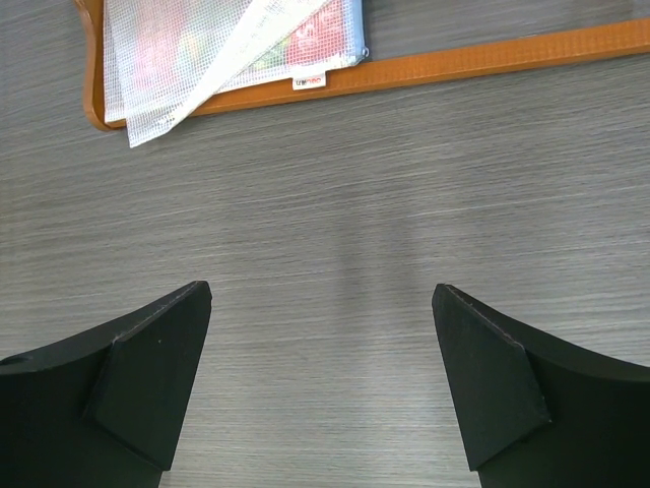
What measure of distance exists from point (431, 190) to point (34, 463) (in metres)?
0.279

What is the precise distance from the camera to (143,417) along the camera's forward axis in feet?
0.320

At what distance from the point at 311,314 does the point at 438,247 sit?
0.362 ft

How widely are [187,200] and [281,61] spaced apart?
0.146 m

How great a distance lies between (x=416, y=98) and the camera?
0.313 m

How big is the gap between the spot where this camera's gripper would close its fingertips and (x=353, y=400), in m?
0.180

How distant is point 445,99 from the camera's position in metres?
0.307

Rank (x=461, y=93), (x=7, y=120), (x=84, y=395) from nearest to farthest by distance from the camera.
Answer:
(x=84, y=395) → (x=461, y=93) → (x=7, y=120)

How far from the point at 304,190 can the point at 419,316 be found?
0.445ft

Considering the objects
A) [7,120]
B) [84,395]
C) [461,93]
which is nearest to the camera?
[84,395]

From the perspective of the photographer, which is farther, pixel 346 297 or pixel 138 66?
pixel 138 66

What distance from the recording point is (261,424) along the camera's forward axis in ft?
1.033

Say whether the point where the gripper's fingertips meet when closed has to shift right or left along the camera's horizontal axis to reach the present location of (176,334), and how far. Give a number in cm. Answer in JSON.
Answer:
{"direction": "left", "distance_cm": 4.2}

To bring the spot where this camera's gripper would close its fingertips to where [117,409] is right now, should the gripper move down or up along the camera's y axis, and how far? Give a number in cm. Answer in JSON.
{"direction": "down", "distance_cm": 1.8}

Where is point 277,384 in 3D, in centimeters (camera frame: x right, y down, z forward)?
(-3.9, 11.2, 31.5)

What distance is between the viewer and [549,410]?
0.072m

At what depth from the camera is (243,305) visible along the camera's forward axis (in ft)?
1.088

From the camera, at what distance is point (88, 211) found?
1.272ft

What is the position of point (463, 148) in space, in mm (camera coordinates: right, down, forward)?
(103, -71, 299)

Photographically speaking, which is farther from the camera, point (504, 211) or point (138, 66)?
point (138, 66)

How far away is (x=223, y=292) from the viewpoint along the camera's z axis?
338mm

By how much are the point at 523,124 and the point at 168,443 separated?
29.7 cm

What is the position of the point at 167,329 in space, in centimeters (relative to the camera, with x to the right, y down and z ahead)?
(-4.4, 2.4, 11.0)

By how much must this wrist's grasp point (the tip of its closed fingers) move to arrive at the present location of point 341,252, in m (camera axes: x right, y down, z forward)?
(0.015, -0.011, 0.165)

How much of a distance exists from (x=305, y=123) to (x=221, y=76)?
75 mm

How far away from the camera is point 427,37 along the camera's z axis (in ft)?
1.018

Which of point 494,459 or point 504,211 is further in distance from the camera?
point 504,211
